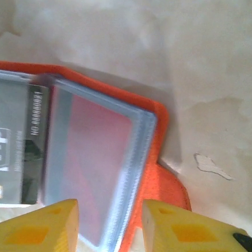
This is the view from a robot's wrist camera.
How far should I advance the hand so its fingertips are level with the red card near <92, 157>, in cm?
3.0 cm
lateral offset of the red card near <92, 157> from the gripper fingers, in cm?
0.9 cm to the left
